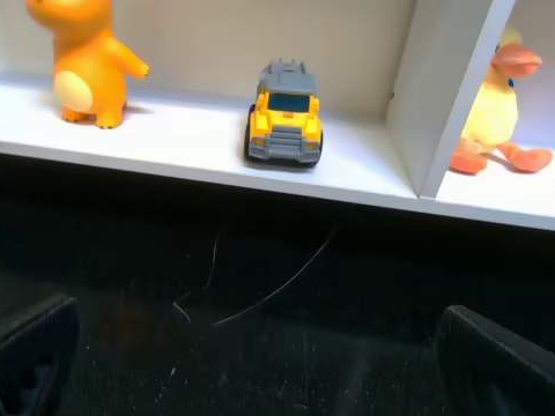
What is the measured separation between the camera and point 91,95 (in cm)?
32.0

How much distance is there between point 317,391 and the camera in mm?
251

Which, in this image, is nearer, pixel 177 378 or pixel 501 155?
pixel 177 378

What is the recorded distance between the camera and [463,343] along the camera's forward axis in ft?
0.299

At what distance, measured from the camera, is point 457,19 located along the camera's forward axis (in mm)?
281

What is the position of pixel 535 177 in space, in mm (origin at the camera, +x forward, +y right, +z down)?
(354, 227, -27)

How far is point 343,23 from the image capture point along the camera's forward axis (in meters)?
0.406

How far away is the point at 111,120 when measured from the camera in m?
0.343

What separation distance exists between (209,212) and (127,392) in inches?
8.37

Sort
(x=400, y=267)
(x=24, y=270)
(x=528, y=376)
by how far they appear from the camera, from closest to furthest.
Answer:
(x=528, y=376) → (x=24, y=270) → (x=400, y=267)

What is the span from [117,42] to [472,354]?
348mm

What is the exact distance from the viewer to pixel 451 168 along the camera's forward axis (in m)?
0.349

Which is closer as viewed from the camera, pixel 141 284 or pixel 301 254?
pixel 141 284

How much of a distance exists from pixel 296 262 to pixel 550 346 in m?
0.206

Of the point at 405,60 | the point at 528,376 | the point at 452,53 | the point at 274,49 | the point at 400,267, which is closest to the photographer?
the point at 528,376

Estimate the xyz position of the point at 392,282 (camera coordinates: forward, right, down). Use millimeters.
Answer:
(351, 103, 67)

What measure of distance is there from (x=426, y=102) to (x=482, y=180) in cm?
8.5

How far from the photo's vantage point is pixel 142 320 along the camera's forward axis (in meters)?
0.277

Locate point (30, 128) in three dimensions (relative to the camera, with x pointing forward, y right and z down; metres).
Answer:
(0.328, -0.231, -0.075)

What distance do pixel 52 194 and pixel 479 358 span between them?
43.5 centimetres

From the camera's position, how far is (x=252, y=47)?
429 millimetres

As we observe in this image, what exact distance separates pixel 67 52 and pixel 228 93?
197mm
